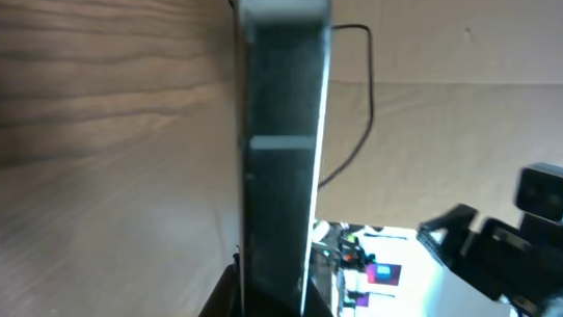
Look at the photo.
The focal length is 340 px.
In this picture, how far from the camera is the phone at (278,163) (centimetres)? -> approximately 5.6 centimetres
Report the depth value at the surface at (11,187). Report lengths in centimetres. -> approximately 15.0 centimetres
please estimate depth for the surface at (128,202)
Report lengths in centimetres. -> approximately 22.9 centimetres
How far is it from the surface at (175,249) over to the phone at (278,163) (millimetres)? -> approximately 266 millimetres
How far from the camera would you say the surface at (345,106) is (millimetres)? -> approximately 880 millimetres
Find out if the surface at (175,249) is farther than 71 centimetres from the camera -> no
